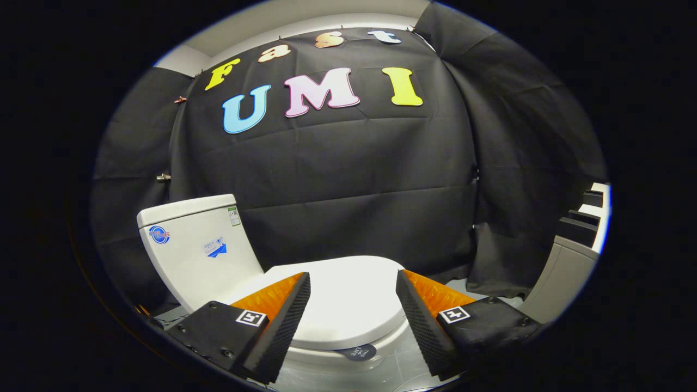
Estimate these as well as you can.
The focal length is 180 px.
Question: Can you tell me whether pixel (298, 168) or pixel (247, 275) is closer to the camera?
Answer: pixel (247, 275)

Question: From this vantage point, how far off is pixel (310, 181) (cm)? Number only.
Answer: 82.8

Question: How far is pixel (471, 234) from where the picture was taken (cm)? Number only.
Answer: 86.6

Question: What's the distance from my viewpoint to pixel (385, 233) (cm)? Number only.
Answer: 86.0

Question: how far away is pixel (392, 124) from the camera in this shot
(in cm) Number only.
Answer: 78.5

Question: Estimate the distance between the camera and pixel (247, 164). (in cm) Number only.
Answer: 80.9

